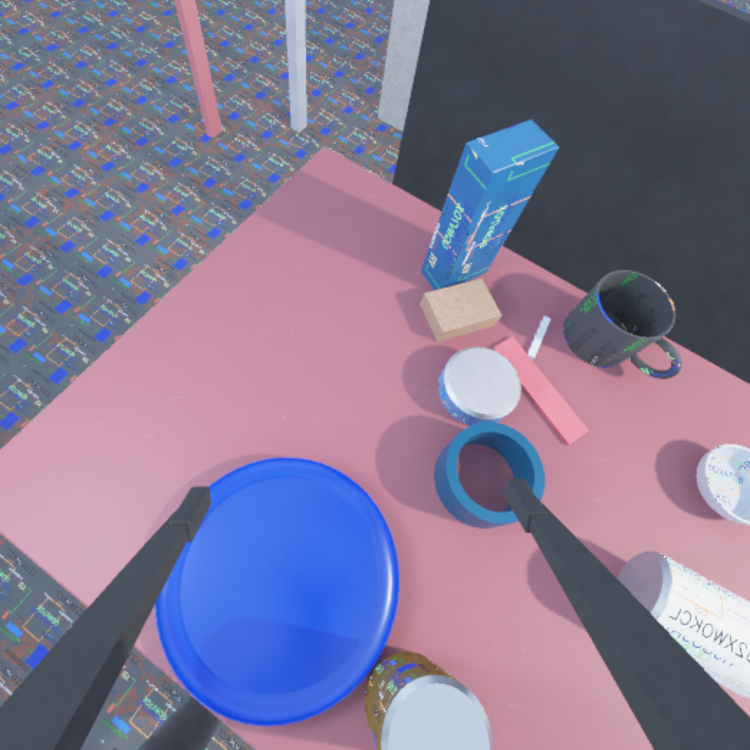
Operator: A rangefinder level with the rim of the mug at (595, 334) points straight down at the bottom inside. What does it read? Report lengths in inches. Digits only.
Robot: 2.8
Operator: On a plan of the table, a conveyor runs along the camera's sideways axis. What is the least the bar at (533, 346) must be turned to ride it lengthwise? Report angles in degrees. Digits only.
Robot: 62
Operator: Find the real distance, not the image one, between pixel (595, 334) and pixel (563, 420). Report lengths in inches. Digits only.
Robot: 4.0
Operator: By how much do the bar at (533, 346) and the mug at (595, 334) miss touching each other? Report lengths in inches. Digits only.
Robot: 0.7
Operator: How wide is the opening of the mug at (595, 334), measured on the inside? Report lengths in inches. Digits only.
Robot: 3.3
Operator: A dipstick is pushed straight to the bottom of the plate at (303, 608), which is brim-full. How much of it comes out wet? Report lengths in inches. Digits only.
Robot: 0.5
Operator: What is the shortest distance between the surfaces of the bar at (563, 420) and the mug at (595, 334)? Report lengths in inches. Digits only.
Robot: 2.2
